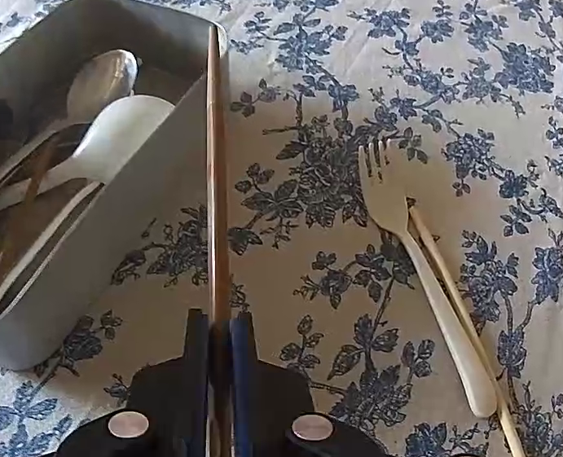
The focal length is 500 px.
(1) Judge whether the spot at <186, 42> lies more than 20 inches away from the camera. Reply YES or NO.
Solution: NO
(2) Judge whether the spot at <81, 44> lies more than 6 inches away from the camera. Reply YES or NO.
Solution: YES
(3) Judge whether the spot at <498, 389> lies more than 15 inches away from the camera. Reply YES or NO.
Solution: NO
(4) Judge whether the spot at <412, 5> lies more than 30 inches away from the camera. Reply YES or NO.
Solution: NO
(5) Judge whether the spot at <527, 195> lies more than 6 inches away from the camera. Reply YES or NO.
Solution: YES
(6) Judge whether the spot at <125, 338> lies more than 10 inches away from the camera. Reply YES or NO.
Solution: NO
